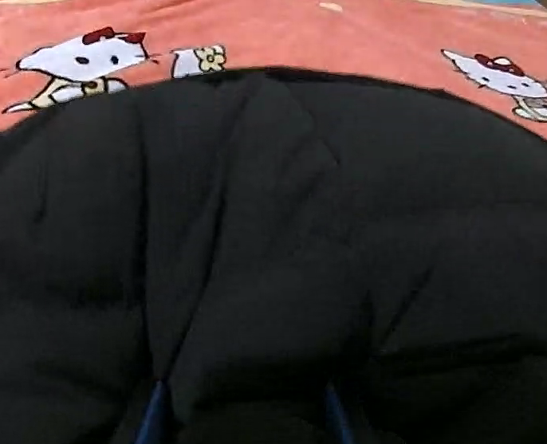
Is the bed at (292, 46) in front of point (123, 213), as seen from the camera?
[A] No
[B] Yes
[A] No
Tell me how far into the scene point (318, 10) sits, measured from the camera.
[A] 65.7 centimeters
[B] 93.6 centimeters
[A] 65.7 centimeters
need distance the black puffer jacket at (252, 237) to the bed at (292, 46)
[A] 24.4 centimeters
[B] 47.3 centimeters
[B] 47.3 centimeters
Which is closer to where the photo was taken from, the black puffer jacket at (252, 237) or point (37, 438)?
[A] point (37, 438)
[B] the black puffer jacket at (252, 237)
[A] point (37, 438)
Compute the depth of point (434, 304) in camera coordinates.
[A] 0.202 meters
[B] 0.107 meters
[B] 0.107 meters
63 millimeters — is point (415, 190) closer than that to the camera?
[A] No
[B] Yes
[A] No
